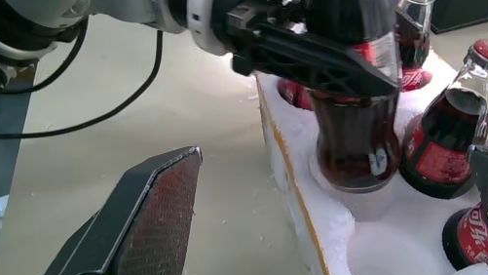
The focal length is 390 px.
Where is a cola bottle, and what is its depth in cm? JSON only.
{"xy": [456, 120], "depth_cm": 26.3}
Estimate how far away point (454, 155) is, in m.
0.274
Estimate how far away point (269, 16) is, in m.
0.201
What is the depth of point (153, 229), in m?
0.069
